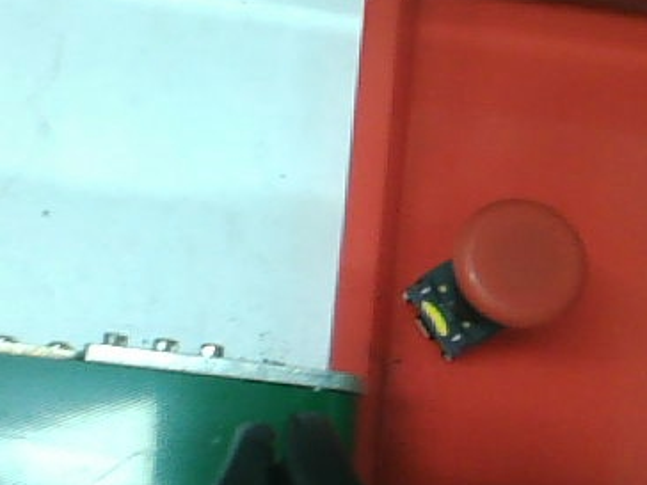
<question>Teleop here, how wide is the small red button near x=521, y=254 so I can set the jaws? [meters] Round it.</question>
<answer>0.04 meters.</answer>
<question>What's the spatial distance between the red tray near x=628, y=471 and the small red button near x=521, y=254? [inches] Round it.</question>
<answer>4 inches.</answer>
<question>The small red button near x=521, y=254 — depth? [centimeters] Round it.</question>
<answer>25 centimeters.</answer>
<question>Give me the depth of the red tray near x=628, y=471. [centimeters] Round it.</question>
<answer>31 centimeters.</answer>
